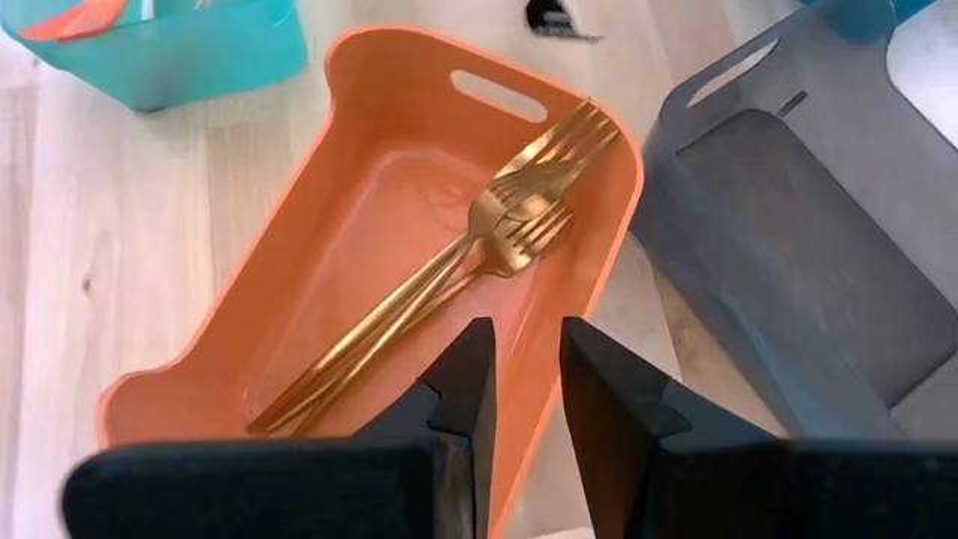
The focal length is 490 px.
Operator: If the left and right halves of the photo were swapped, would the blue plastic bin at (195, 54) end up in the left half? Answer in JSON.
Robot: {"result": "no"}
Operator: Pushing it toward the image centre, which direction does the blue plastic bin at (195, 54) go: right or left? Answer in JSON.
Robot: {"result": "right"}
